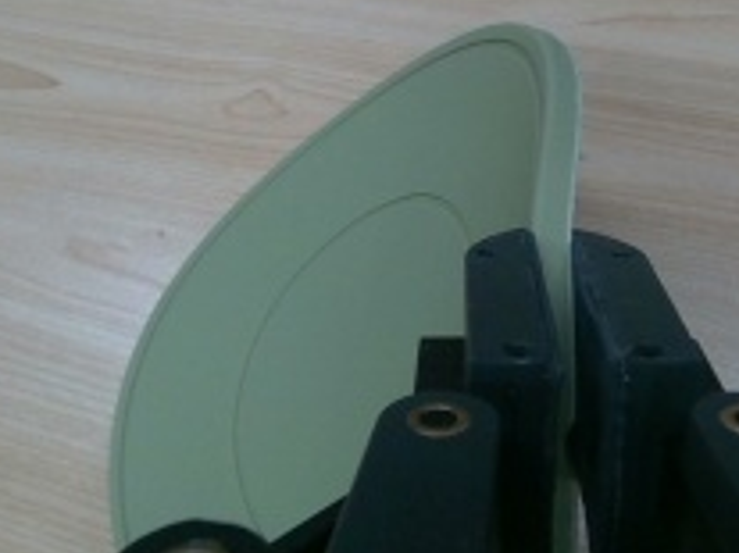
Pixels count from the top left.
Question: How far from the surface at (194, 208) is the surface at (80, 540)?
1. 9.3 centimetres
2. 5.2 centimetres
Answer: 1

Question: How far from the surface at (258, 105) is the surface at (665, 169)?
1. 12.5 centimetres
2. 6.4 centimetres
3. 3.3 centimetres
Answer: 1

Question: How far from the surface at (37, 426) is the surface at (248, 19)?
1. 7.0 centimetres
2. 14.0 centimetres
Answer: 2

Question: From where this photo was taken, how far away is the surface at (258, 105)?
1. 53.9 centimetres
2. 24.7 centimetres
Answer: 2

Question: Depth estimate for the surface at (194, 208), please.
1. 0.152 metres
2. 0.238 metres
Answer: 2

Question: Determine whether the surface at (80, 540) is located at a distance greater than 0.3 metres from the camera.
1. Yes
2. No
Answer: 2

